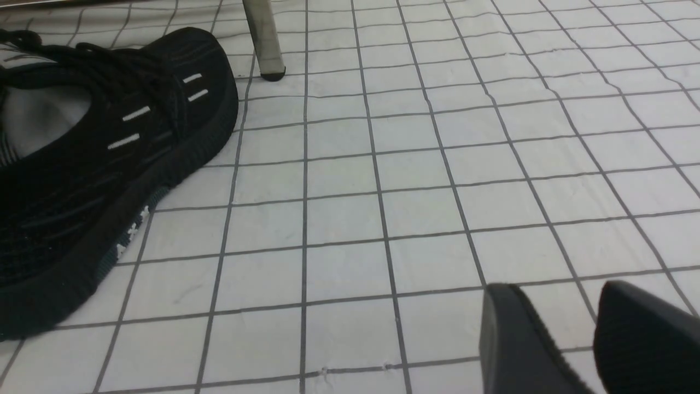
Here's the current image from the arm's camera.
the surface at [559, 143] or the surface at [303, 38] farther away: surface at [303, 38]
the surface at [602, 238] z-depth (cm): 31
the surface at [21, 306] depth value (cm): 27
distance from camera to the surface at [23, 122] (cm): 36
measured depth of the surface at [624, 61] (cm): 45
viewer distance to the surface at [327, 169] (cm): 37
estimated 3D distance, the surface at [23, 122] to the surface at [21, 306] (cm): 16
